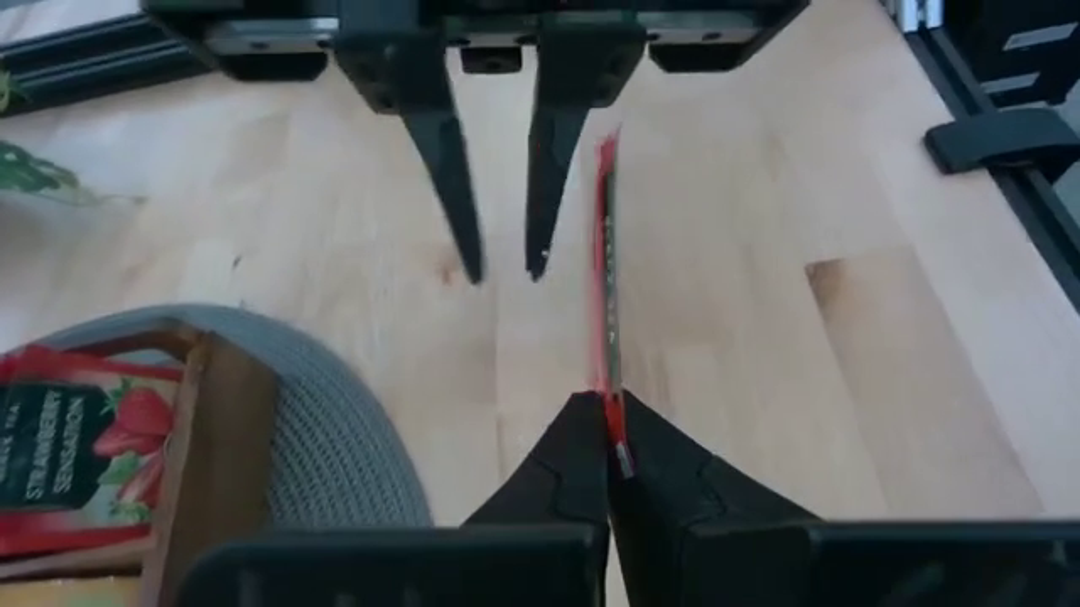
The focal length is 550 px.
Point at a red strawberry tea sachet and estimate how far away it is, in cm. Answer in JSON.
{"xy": [85, 403], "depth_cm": 19.2}
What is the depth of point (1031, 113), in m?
0.249
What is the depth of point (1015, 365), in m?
0.202
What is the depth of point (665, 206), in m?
0.272
